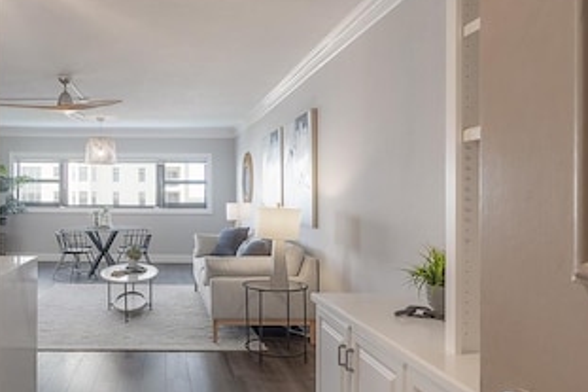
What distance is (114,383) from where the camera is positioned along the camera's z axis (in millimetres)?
3912

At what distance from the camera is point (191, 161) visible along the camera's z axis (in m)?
11.4

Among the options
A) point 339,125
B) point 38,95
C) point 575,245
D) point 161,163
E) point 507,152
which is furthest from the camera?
point 161,163

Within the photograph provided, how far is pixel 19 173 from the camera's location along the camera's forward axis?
35.3 ft

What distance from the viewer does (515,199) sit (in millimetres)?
749

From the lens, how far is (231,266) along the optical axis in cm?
543

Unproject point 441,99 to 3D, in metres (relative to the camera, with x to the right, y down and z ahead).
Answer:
(0.69, -0.46, 3.20)

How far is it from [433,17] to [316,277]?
2.69m

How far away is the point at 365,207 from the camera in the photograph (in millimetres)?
4337

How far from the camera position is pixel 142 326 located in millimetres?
5645

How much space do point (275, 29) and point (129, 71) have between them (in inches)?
72.5

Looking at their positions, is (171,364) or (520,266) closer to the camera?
(520,266)

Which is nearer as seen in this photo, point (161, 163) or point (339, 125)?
point (339, 125)

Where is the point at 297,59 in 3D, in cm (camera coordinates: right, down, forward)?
(1, -120, 569)

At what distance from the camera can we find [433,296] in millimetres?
2639

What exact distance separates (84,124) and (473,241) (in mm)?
8900

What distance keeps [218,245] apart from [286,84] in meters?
2.34

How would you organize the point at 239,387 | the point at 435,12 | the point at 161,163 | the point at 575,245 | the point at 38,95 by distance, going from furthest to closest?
the point at 161,163
the point at 38,95
the point at 239,387
the point at 435,12
the point at 575,245

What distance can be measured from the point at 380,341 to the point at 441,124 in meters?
1.33

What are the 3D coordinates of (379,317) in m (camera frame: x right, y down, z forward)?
(0.34, 0.50, 2.63)

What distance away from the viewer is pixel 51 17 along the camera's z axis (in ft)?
13.5

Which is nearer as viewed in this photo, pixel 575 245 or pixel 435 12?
pixel 575 245

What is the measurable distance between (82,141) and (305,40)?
23.1 ft
